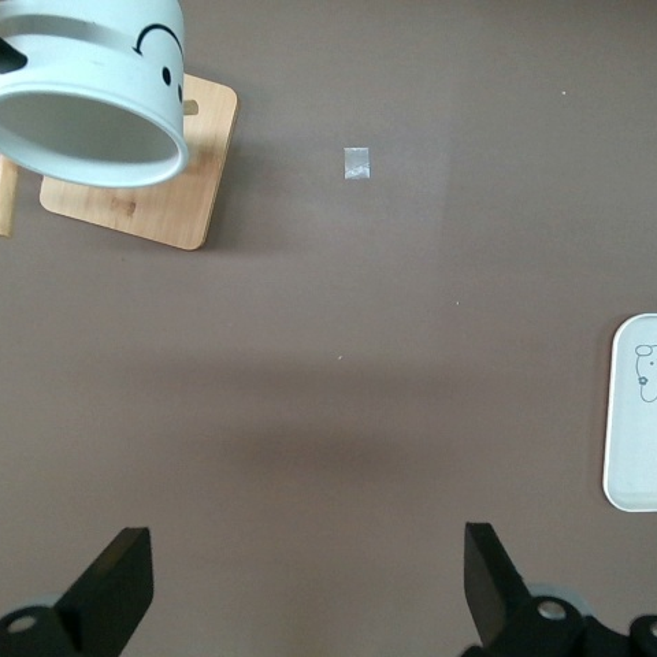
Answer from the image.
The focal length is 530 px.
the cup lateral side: left
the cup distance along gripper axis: 7.2 cm
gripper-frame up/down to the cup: up by 16.0 cm
